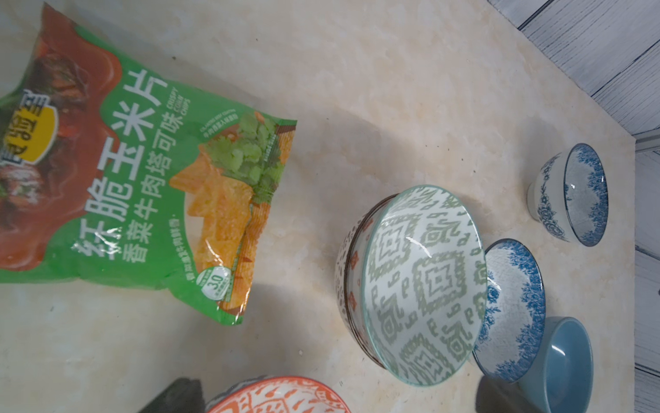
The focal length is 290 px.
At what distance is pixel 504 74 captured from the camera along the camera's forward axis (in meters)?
0.39

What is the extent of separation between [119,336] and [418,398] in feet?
0.81

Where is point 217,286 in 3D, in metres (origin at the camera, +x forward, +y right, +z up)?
(0.167, -0.065, -0.044)

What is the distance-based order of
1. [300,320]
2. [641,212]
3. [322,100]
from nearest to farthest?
[300,320] → [322,100] → [641,212]

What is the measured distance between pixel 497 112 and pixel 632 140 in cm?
47.2

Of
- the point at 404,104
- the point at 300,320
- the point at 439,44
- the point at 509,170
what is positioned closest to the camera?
the point at 300,320

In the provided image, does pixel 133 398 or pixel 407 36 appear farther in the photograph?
pixel 407 36

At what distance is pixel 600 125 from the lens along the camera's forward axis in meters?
0.53

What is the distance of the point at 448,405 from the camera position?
288 mm

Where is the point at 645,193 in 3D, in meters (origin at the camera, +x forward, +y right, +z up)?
(0.607, 0.648, 0.026)

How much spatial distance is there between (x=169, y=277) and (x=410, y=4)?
1.064 feet

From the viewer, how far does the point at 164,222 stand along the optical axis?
146 mm

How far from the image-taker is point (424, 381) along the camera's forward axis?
0.18 m

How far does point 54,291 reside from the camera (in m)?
0.15

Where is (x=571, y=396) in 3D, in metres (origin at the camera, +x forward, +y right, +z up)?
(0.345, 0.289, -0.213)

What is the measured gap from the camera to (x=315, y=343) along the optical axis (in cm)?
22.5

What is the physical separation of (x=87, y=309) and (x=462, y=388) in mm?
329

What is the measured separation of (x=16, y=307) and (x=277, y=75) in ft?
0.67

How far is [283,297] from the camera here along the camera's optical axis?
0.708ft

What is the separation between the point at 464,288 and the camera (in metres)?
0.22

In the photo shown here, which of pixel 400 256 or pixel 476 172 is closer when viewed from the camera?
pixel 400 256

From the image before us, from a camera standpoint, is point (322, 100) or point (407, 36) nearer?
point (322, 100)

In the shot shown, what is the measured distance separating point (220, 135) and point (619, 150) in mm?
739
